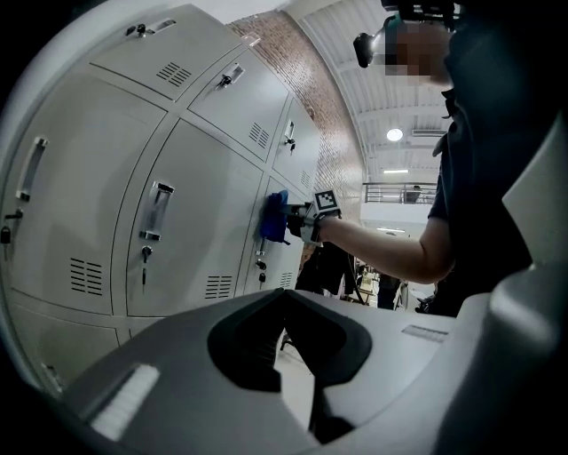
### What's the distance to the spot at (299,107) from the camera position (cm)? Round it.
approx. 52 cm

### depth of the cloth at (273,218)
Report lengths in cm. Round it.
approx. 41 cm

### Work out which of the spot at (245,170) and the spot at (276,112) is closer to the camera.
the spot at (245,170)

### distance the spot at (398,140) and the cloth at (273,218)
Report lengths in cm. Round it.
approx. 557 cm

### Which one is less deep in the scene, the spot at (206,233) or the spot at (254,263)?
the spot at (206,233)

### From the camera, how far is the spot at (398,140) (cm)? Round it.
approx. 324 cm

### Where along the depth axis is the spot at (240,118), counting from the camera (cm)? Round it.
approx. 31 cm

